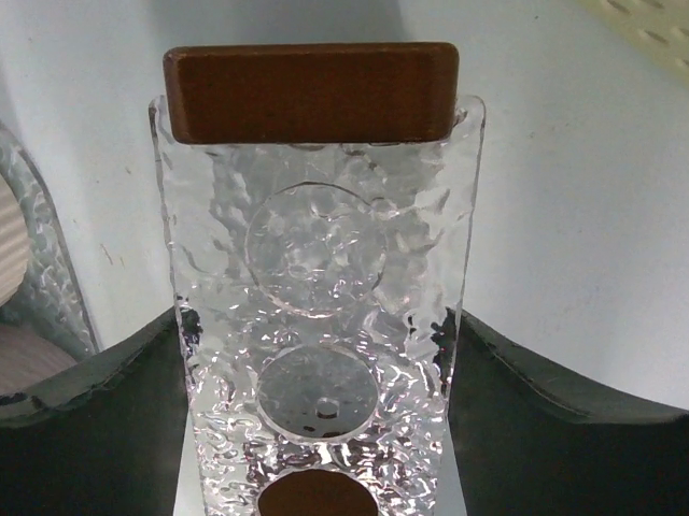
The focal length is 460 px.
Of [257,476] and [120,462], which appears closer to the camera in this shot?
[120,462]

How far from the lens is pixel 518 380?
0.088m

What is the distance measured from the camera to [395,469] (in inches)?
4.74

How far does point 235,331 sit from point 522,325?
133 mm

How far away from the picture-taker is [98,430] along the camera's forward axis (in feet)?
0.244

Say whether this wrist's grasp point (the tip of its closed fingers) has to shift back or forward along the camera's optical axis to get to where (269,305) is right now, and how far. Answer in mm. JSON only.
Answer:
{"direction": "back", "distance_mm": 43}

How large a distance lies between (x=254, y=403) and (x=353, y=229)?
51mm

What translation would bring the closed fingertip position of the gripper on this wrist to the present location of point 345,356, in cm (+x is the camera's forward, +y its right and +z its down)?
(-3.9, 0.9, 0.6)

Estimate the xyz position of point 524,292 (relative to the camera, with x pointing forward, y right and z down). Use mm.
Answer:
(190, 72, 14)

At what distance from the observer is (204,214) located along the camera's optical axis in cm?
9.9

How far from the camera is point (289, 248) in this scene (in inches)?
3.98

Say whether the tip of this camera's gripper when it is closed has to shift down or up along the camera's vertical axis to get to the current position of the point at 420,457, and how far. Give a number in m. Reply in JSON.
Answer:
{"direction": "down", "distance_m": 0.034}

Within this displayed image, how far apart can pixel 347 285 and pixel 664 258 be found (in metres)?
0.147

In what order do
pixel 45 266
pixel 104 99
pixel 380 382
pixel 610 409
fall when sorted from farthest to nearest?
1. pixel 45 266
2. pixel 104 99
3. pixel 380 382
4. pixel 610 409

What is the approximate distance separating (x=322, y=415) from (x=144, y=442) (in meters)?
0.042

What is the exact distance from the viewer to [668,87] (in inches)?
6.33

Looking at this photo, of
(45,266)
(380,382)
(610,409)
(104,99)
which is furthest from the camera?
(45,266)

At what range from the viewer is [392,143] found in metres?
0.093

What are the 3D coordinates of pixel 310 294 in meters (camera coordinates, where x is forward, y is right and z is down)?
(0.105, -0.008, 0.008)

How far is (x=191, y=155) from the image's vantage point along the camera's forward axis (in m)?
0.094

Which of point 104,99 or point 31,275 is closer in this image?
point 104,99

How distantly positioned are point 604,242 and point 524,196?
3.8 cm

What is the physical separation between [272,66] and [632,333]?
0.186m

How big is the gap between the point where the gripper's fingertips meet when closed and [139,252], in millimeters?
86

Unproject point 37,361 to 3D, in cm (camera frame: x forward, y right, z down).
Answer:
(18.0, -12.5, 4.2)

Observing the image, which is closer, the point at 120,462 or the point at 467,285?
the point at 120,462

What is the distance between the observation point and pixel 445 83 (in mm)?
89
